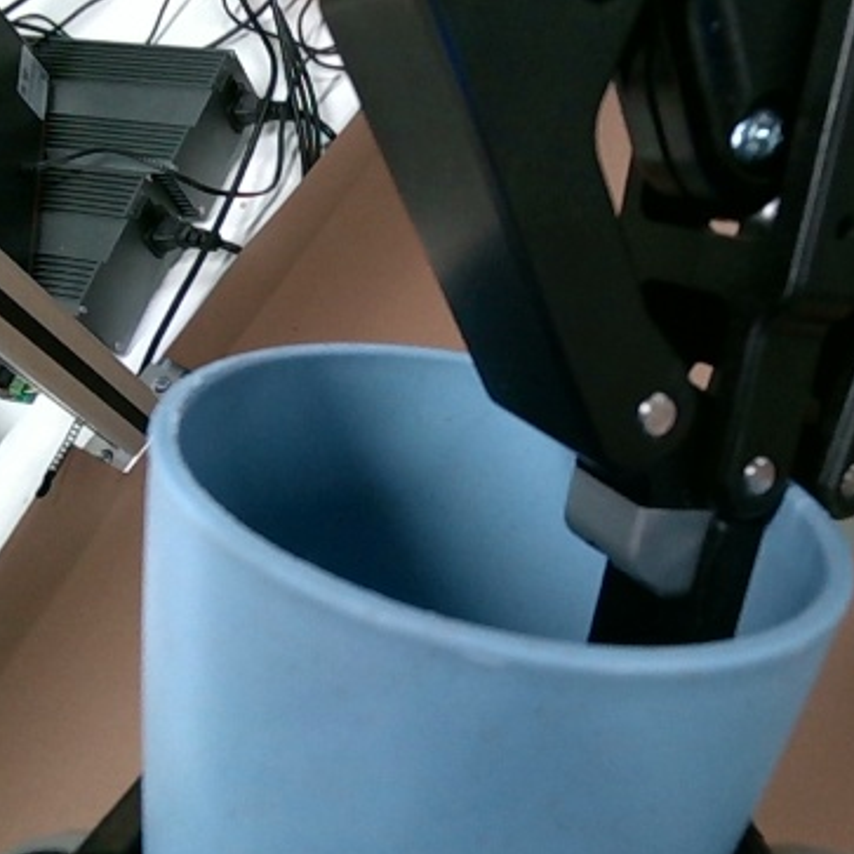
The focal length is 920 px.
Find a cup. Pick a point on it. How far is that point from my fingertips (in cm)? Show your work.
Where the fingertips would meet: at (439, 766), depth ≈ 16.4 cm
Cup: at (403, 777), depth ≈ 9.8 cm
Ahead = object depth - fingertip depth = 9.8 - 16.4 = -6.6 cm
Right of the fingertips ≈ 0.0 cm
Down from the fingertips ≈ -2.4 cm
Total distance = √(ahead² + right² + down²) = √((-6.6)² + 0.0² + (-2.4)²) = 7.0 cm
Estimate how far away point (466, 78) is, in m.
0.081
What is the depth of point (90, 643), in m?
0.537
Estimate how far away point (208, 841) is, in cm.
11.2
